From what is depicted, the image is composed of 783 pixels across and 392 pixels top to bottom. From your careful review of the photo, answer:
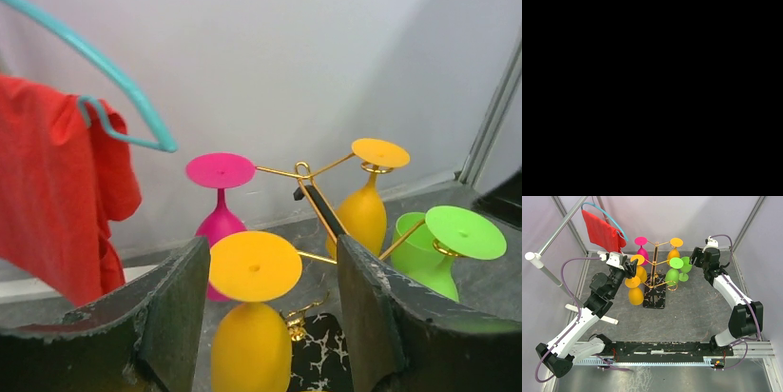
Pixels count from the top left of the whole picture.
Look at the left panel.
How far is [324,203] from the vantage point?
1.251ft

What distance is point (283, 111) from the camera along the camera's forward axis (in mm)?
626

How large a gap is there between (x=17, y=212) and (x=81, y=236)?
3.47 inches

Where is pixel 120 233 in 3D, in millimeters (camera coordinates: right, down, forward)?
(-247, 66, 666)

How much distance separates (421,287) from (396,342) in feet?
0.078

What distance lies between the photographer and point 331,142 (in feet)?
2.305

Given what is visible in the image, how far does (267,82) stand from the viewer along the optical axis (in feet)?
1.921

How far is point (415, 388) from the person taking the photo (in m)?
0.065

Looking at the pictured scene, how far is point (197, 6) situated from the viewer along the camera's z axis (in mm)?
492

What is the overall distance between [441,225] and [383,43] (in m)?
0.397

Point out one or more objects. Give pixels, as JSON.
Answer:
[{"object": "hanging orange glass", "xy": [251, 320]}]

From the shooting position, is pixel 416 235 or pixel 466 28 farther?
pixel 466 28

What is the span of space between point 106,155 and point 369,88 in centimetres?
50.0

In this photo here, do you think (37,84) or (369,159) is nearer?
(37,84)

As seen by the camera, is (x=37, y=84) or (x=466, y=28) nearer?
(x=37, y=84)

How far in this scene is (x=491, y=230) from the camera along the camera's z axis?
0.349 metres

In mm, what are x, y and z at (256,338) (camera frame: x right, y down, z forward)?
(-3, 123, 322)

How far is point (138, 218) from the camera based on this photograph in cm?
65.8
